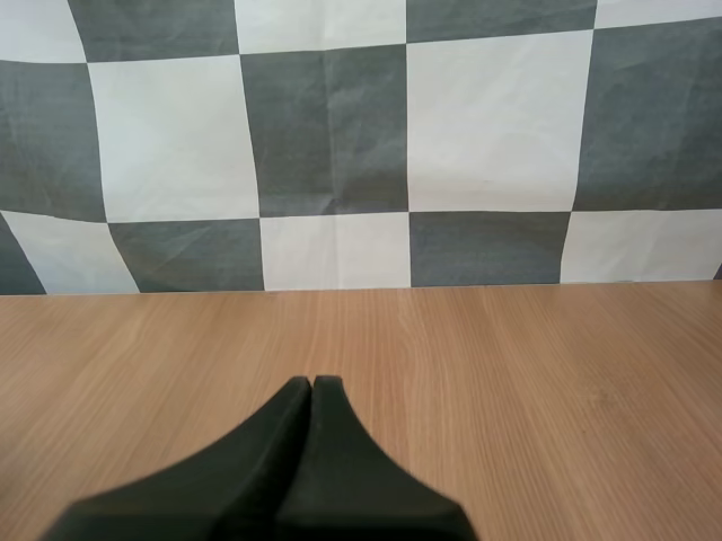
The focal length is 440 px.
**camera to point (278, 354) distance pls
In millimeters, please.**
~353 millimeters.

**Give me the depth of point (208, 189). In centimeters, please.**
~44.9 centimeters.

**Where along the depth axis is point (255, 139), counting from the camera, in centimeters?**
~43.0 centimeters.

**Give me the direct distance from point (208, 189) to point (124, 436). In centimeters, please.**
~25.2 centimeters.

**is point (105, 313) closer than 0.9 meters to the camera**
Yes.

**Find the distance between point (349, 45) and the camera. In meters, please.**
~0.390 meters.

